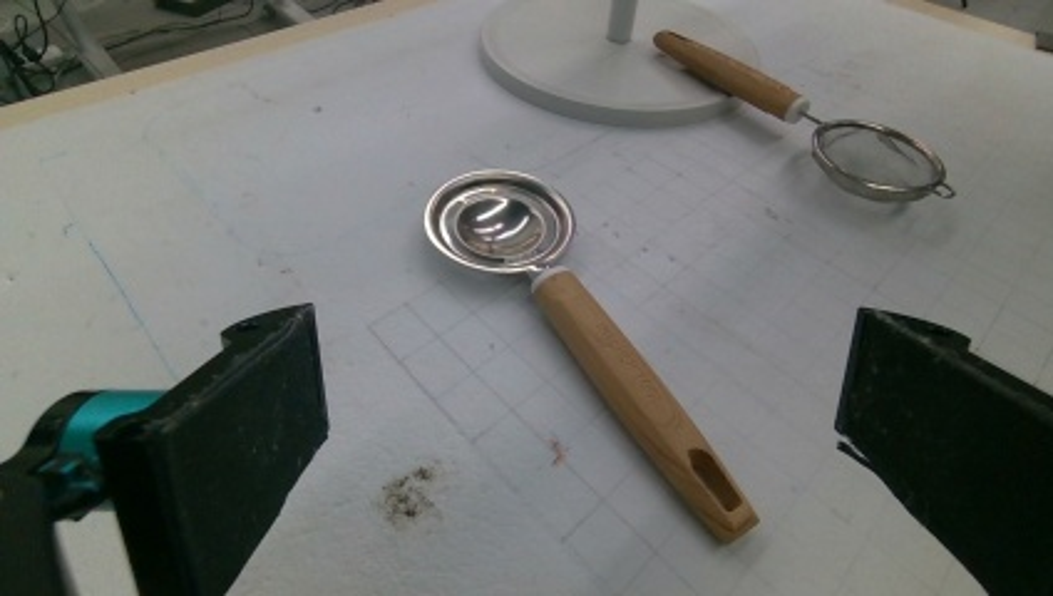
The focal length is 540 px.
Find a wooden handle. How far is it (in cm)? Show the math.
Pixel: (644, 406)
Edge pixels: (543, 276), (743, 532)
Size in pixels = √((743 - 543)² + (532 - 276)²) = 325 px
Real size ≈ 12.1 cm
Depth = focal length × real size / size in pixels = 540 × 12.1 / 325 = 20.1 cm
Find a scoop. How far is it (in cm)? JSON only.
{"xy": [497, 217], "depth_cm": 26.5}
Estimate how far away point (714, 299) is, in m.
0.26
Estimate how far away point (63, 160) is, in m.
0.30
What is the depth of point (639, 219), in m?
0.29
